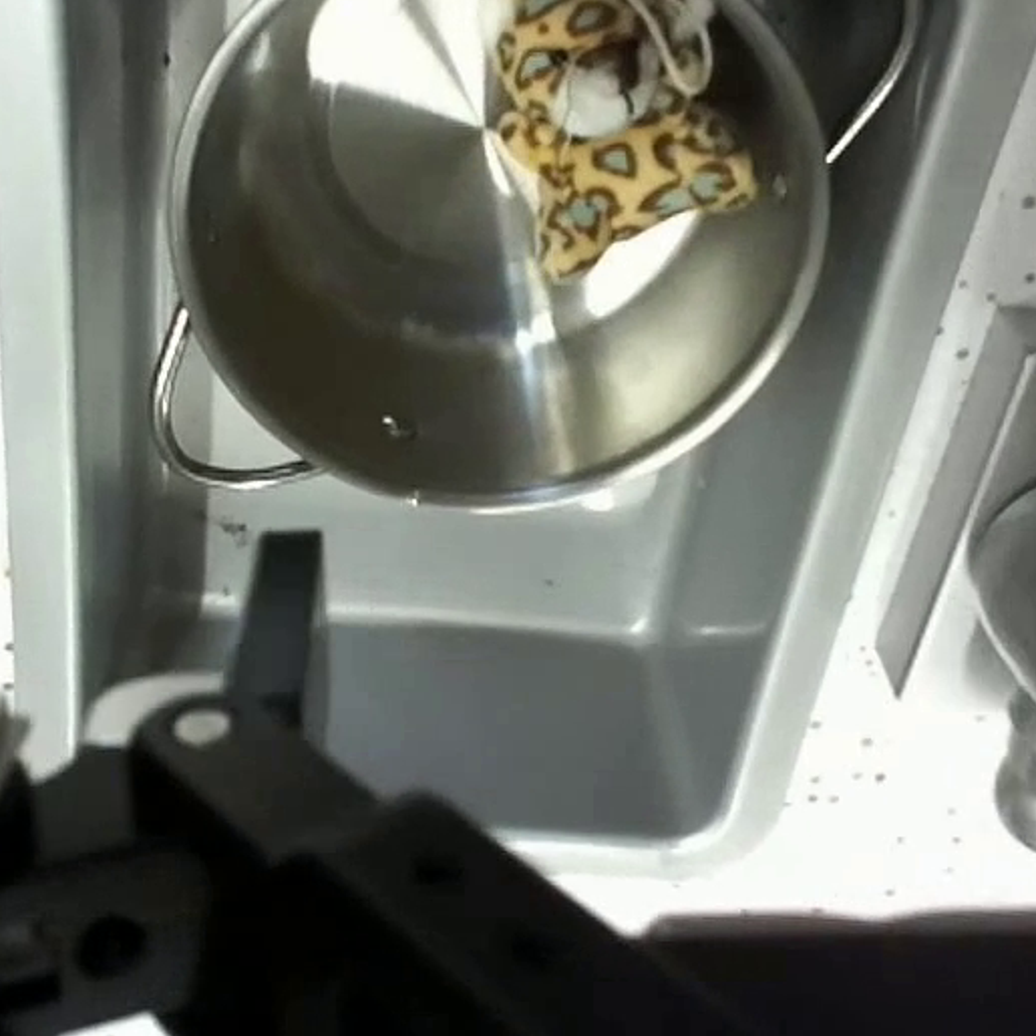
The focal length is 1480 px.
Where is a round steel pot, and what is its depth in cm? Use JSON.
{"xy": [477, 385], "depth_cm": 31.3}
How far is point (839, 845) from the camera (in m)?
0.376
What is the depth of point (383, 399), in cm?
30.9
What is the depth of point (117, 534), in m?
0.318
